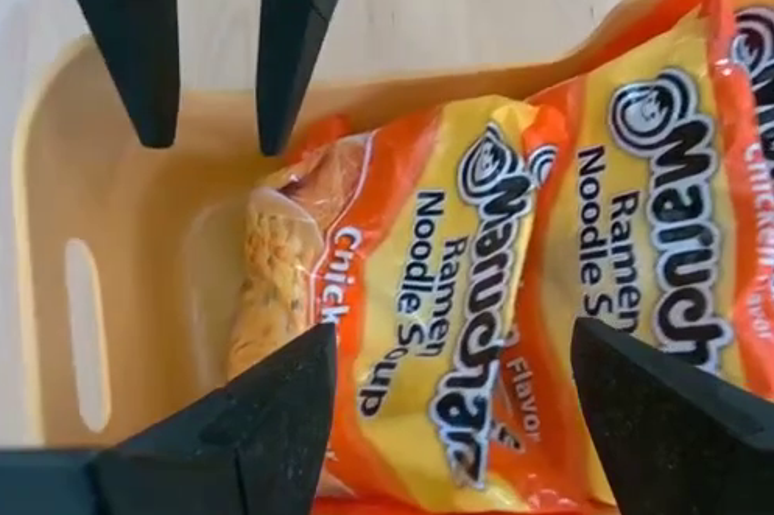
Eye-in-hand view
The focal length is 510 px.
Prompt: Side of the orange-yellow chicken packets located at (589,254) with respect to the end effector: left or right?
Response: right

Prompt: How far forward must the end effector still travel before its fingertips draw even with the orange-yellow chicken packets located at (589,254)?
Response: around 2.0 cm

